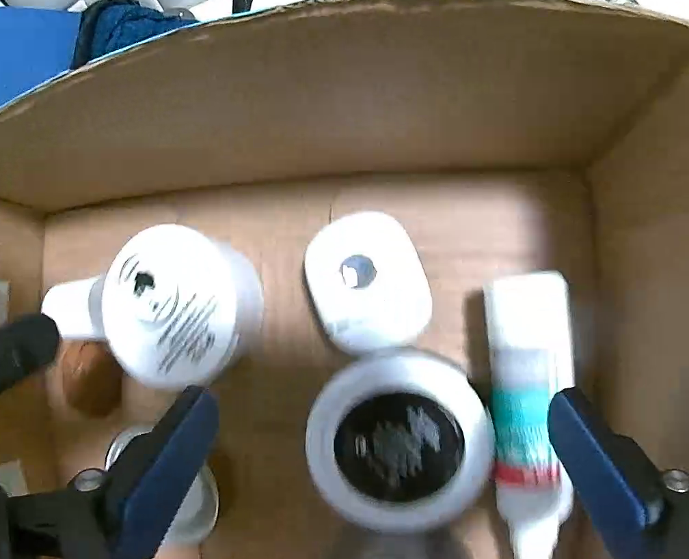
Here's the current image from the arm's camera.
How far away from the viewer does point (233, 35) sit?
3.5 inches.

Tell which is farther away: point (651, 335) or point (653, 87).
Point (651, 335).

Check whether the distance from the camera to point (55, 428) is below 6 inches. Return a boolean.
False

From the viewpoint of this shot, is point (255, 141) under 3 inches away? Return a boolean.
False

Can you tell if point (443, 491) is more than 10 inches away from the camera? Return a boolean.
False

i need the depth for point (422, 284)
6.2 inches.

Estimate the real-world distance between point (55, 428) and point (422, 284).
9.8 inches.

